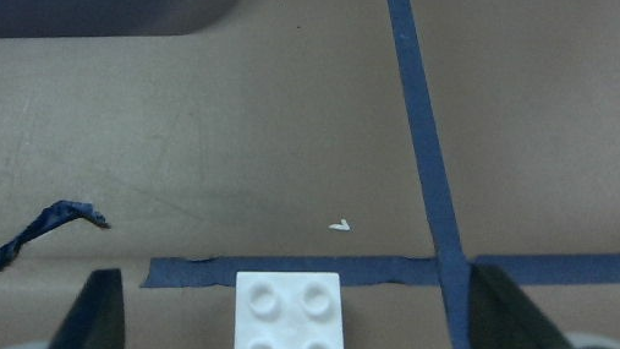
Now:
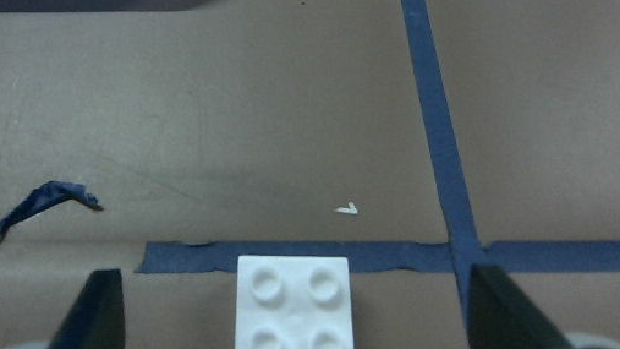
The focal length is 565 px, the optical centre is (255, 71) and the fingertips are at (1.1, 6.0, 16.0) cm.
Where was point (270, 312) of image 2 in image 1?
[266, 324]
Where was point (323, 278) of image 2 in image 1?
[316, 293]
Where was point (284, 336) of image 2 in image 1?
[279, 347]
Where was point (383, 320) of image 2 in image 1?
[372, 332]
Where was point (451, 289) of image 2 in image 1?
[438, 301]
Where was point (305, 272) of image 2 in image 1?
[299, 287]
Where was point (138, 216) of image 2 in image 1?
[143, 233]
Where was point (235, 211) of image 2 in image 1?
[234, 228]
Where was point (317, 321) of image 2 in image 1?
[310, 333]
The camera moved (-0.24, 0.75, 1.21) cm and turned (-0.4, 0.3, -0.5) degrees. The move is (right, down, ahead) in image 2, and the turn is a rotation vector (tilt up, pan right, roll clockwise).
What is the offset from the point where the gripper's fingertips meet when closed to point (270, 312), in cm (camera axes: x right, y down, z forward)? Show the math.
In image 1: (266, 324)
Lens distortion: small
With the camera's turn undone = (266, 324) rotated by (0.4, -0.3, 0.5) degrees = (261, 319)
Parallax in x = 261 - 270 = -9 px, too small to triangulate
Depth by eye: about 15.4 cm
Right of the camera = (x - centre x) * depth / focal length = (270 - 255) * 15.4 / 565 = 0.4 cm
Down from the camera = (y - centre y) * depth / focal length = (312 - 71) * 15.4 / 565 = 6.6 cm
Offset = (right, down, depth) - fingertips = (0.4, 6.6, 15.4) - (1.1, 6.0, 16.0) = (-0.7, 0.6, -0.6) cm
Would closing now pinch that exact spot? yes
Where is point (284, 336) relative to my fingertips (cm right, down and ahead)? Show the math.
In image 1: (279, 347)
Lens distortion: small
With the camera's turn undone = (279, 347) rotated by (0.4, -0.3, 0.5) degrees = (274, 342)
Parallax in x = 274 - 284 = -10 px
Pixels from centre = 274 - 255 = 19 px
Depth = (focal length * move right - pixels from centre * move ahead) / parallax = (565 * (-0.24) - 19 * 1.21) / (-10) = (-135.6 - 22.99) / (-10) = -158.59 / (-10) = 15.9 cm
Right of the camera = (x - centre x) * depth / focal length = (284 - 255) * 15.9 / 565 = 0.8 cm
Down from the camera = (y - centre y) * depth / focal length = (336 - 71) * 15.9 / 565 = 7.5 cm
Offset = (right, down, depth) - fingertips = (0.8, 7.5, 15.9) - (1.1, 6.0, 16.0) = (-0.3, 1.5, -0.1) cm
Would closing now pinch that exact spot? maybe
